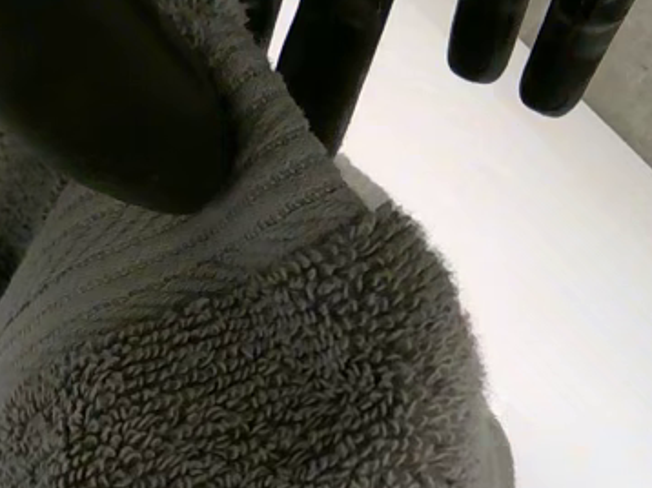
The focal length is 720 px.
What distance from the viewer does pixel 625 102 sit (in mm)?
676

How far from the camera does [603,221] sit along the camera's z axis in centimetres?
51.2

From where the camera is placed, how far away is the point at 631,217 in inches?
21.56

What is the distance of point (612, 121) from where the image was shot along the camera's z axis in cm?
68.5
